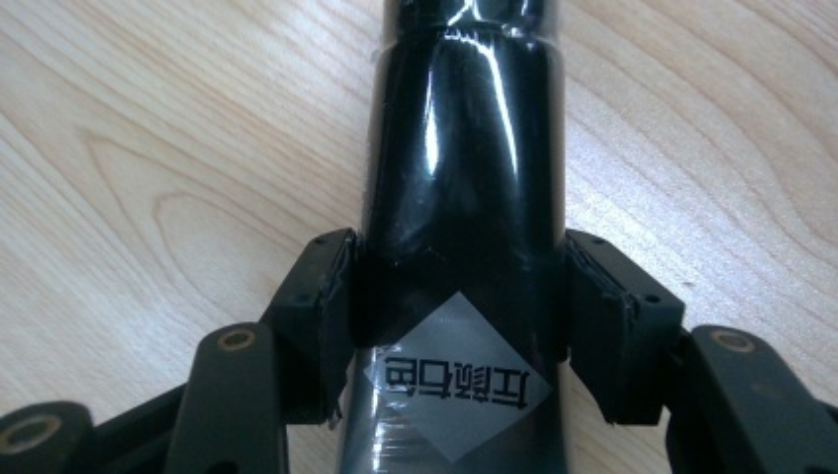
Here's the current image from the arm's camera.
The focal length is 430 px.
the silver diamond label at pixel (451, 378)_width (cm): 2.4
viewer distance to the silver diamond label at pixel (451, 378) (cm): 7.6
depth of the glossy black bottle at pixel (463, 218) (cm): 7.7
